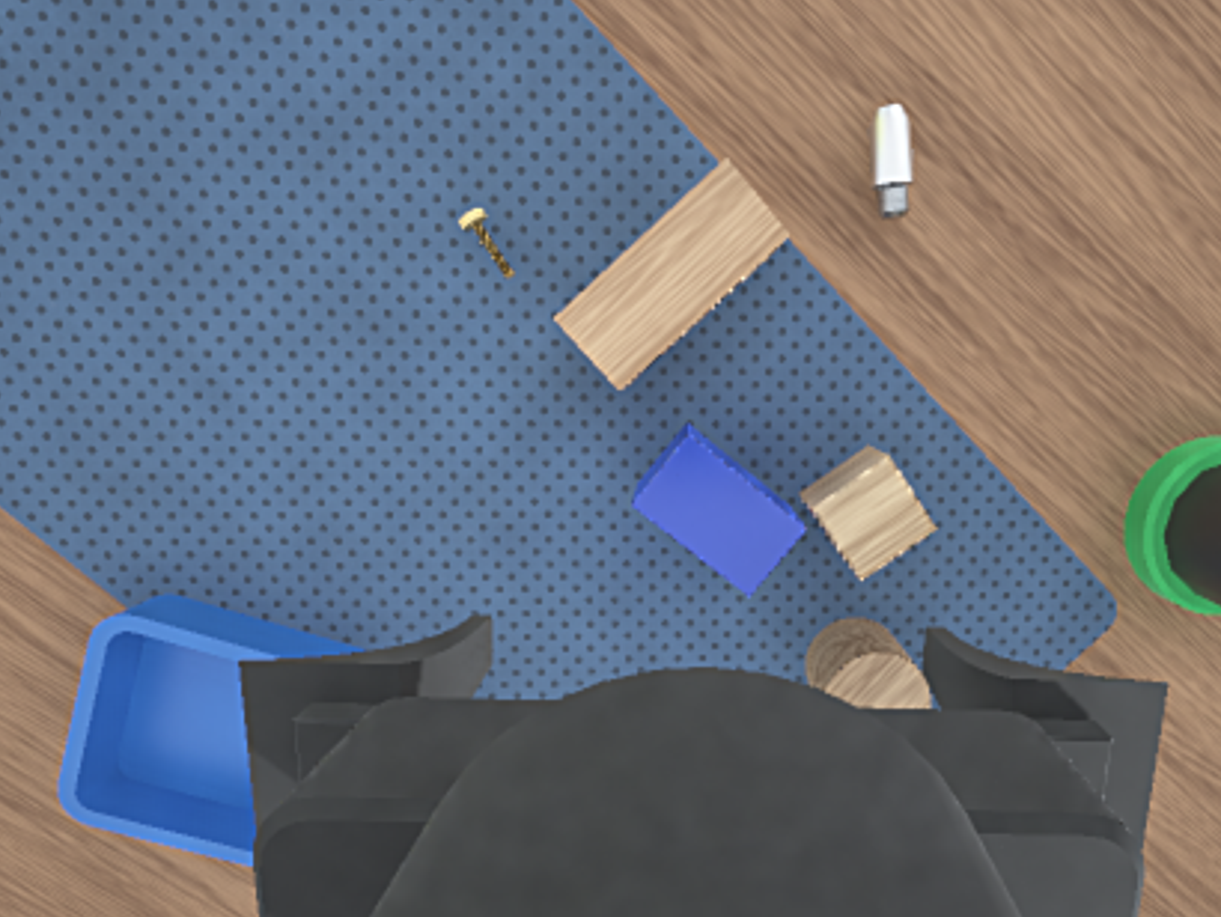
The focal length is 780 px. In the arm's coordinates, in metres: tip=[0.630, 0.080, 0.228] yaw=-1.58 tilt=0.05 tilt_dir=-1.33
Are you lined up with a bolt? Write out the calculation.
Bolt: pixel (477, 227)
Spot straight below the gripper: (692, 498)
Gap right in the picture ≈ -0.098 m
Gap up in the picture ≈ 0.112 m
Picture right, in the arm's axes = (cos(yaw), sin(yaw)) = (cos(-1.58), sin(-1.58)) = (-0.009, -1.000)
Picture up, in the arm's axes = (-sin(yaw), cos(yaw)) = (1.000, -0.009)
Move = gap right × picture right + gap up × picture up = -0.098 × (-0.009, -1.000) + 0.112 × (1.000, -0.009) = (0.113, 0.097) m
Target = tip + move = (0.630, 0.080) + (0.113, 0.097) = (0.743, 0.177) m
Distance to move = √(0.113² + 0.097²) = 0.149 m
Lined up (within 0.02 m)? 0.149 ≥ 0.02, so no
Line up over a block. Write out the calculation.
Block: pixel (719, 510)
Spot straight below the gripper: (692, 498)
Gap right in the picture ≈ 0.011 m
Gap up in the picture ≈ -0.005 m
Picture right, in the arm's axes = (cos(yaw), sin(yaw)) = (cos(-1.58), sin(-1.58)) = (-0.009, -1.000)
Picture up, in the arm's axes = (-sin(yaw), cos(yaw)) = (1.000, -0.009)
Move = gap right × picture right + gap up × picture up = 0.011 × (-0.009, -1.000) + (-0.005) × (1.000, -0.009) = (-0.005, -0.011) m
Target = tip + move = (0.630, 0.080) + (-0.005, -0.011) = (0.625, 0.069) m
Distance to move = √((-0.005)² + (-0.011)²) = 0.012 m
Lined up to begin with (within 0.02 m)? 0.012 < 0.02, so yes
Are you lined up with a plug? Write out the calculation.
Plug: pixel (891, 162)
Spot straight below the gripper: (692, 498)
Gap right in the picture ≈ 0.085 m
Gap up in the picture ≈ 0.146 m
Picture right, in the arm's axes = (cos(yaw), sin(yaw)) = (cos(-1.58), sin(-1.58)) = (-0.009, -1.000)
Picture up, in the arm's axes = (-sin(yaw), cos(yaw)) = (1.000, -0.009)
Move = gap right × picture right + gap up × picture up = 0.085 × (-0.009, -1.000) + 0.146 × (1.000, -0.009) = (0.145, -0.086) m
Target = tip + move = (0.630, 0.080) + (0.145, -0.086) = (0.775, -0.006) m
Distance to move = √(0.145² + (-0.086)²) = 0.169 m
Lined up (within 0.02 m)? 0.169 ≥ 0.02, so no
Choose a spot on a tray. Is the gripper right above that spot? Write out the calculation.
Tray: pixel (171, 724)
Spot straight below the gripper: (692, 498)
Gap right in the picture ≈ -0.256 m
Gap up in the picture ≈ -0.129 m
Picture right, in the arm's axes = (cos(yaw), sin(yaw)) = (cos(-1.58), sin(-1.58)) = (-0.009, -1.000)
Picture up, in the arm's axes = (-sin(yaw), cos(yaw)) = (1.000, -0.009)
Move = gap right × picture right + gap up × picture up = -0.256 × (-0.009, -1.000) + (-0.129) × (1.000, -0.009) = (-0.127, 0.257) m
Target = tip + move = (0.630, 0.080) + (-0.127, 0.257) = (0.503, 0.337) m
Distance to move = √((-0.127)² + 0.257²) = 0.287 m
Lined up (within 0.02 m)? 0.287 ≥ 0.02, so no
